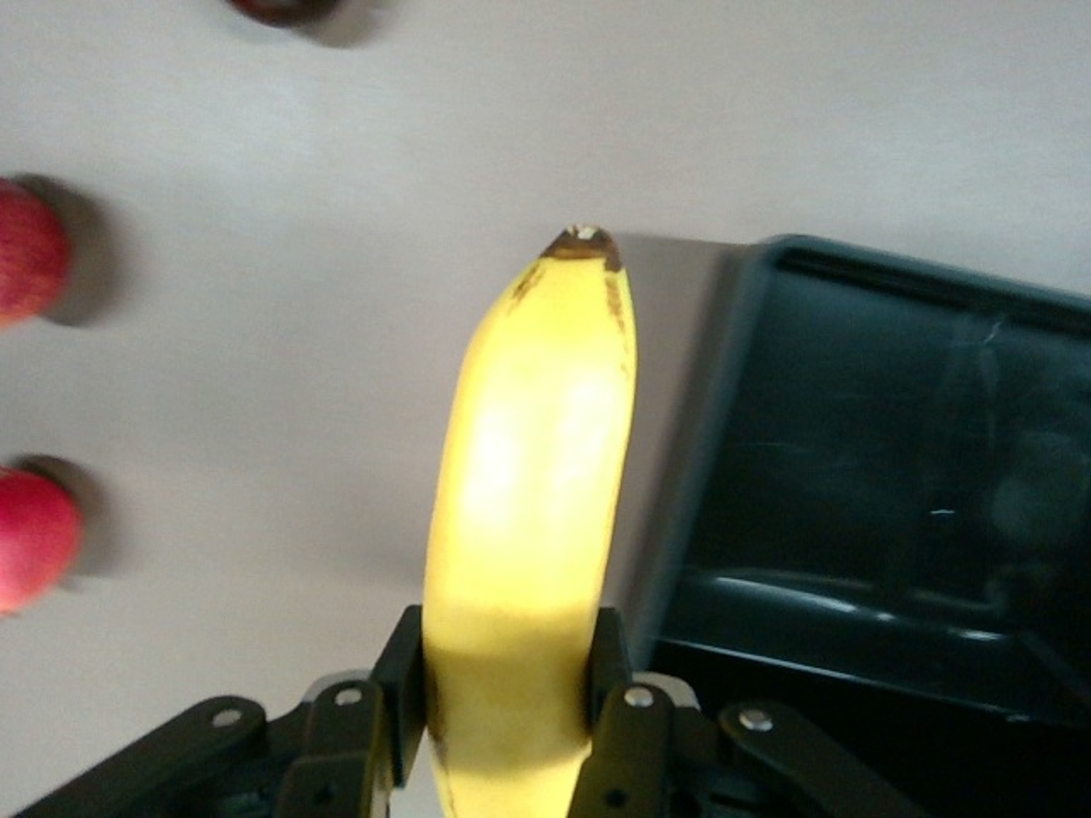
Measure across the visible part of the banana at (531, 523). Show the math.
Real span: about 3.5 cm
Endpoints: (434, 511), (611, 534)
Apparent span = sqrt((611 - 434)^2 + (534 - 511)^2) = 178 px
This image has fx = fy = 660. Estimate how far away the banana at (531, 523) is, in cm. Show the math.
Distance from the camera = focal length * real span / apparent span = 660 * 3.5 / 178 = 13.0 cm
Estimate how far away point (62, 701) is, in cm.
42.7
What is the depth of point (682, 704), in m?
0.126
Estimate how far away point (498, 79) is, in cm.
29.6
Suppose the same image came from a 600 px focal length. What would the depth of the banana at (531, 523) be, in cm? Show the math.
Distance from the camera = focal length * real span / apparent span = 600 * 3.5 / 178 = 11.8 cm
